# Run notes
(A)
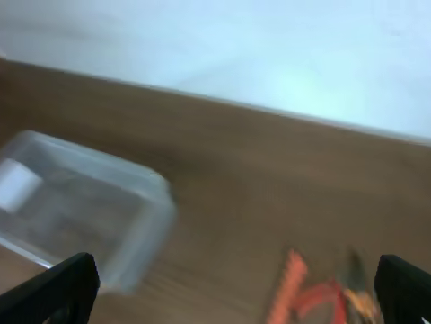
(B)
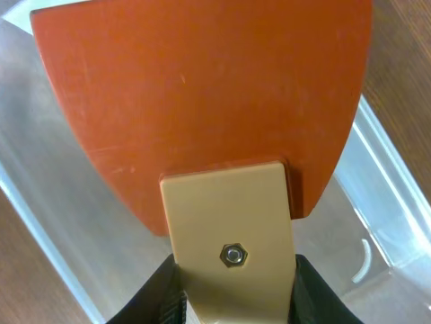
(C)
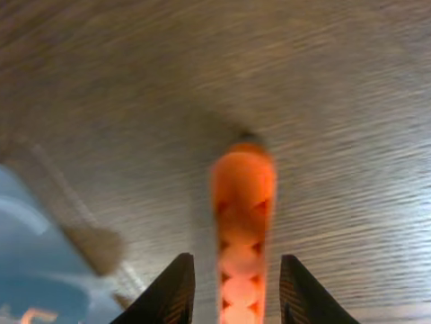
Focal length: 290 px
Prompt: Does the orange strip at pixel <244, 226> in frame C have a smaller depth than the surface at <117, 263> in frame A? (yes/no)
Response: yes

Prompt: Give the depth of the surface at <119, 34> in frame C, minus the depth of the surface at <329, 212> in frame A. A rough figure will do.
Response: -37 centimetres

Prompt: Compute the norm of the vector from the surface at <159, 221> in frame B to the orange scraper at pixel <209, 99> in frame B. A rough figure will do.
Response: 4 centimetres

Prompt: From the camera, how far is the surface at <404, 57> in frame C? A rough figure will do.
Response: 8 centimetres

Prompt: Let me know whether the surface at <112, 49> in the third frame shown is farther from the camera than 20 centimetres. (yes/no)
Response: no

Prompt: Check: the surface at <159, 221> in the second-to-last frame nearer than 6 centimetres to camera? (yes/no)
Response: no

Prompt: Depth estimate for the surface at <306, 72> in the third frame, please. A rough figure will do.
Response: 9 centimetres

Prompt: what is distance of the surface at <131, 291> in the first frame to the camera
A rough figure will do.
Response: 46 centimetres

